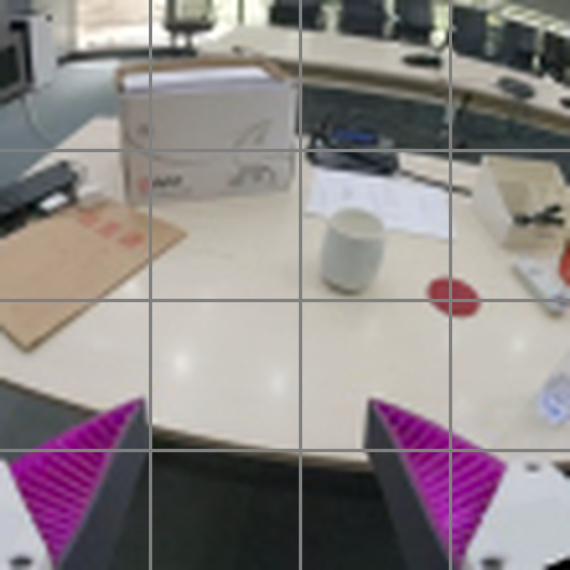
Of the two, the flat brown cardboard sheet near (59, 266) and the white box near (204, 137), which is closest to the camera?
the flat brown cardboard sheet
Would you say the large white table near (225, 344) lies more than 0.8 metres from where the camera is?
no
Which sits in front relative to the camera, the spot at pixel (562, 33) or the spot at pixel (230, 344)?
the spot at pixel (230, 344)
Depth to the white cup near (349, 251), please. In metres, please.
about 0.624 metres
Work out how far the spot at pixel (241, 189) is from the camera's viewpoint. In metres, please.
about 0.851 metres
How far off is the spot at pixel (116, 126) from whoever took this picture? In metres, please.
about 1.082 metres
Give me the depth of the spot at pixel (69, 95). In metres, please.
about 3.509 metres
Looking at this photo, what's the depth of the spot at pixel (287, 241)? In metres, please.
about 0.764 metres
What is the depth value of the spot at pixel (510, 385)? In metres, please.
about 0.557 metres
